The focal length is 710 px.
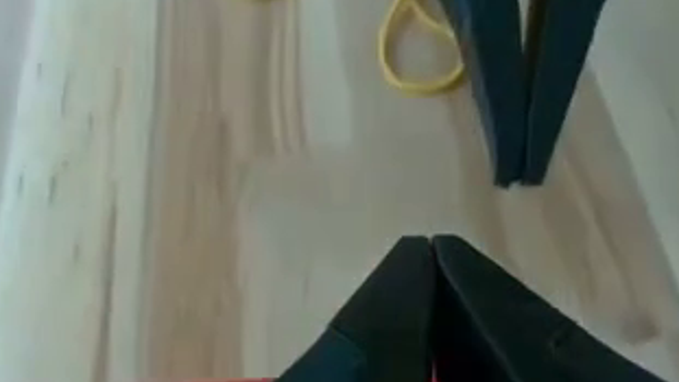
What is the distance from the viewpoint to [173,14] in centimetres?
30.0

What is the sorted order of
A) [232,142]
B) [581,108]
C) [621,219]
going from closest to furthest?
[621,219], [581,108], [232,142]

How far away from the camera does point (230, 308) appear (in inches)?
9.03

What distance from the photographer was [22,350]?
236mm

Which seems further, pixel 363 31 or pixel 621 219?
pixel 363 31

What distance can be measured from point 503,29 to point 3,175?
20.6cm

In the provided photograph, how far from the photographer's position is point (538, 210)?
22.5cm

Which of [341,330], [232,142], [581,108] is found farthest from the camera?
[232,142]

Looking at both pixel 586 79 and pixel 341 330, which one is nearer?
pixel 341 330

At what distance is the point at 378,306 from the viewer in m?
0.080

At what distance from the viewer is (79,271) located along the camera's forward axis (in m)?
0.246

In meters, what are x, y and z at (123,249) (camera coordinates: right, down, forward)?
(-0.074, 0.020, 0.248)

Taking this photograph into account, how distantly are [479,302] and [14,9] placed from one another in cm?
30.4

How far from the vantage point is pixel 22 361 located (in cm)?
23.5

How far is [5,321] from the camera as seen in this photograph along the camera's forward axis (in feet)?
0.796

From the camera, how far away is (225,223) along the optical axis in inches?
9.66

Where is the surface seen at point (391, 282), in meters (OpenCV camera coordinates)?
(0.006, 0.011, 0.086)

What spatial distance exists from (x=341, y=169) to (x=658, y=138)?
0.107 m

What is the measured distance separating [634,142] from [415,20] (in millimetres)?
95

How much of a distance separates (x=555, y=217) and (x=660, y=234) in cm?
3.2

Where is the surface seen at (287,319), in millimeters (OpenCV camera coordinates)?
(-16, 40, 224)

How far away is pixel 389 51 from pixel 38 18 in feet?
0.529
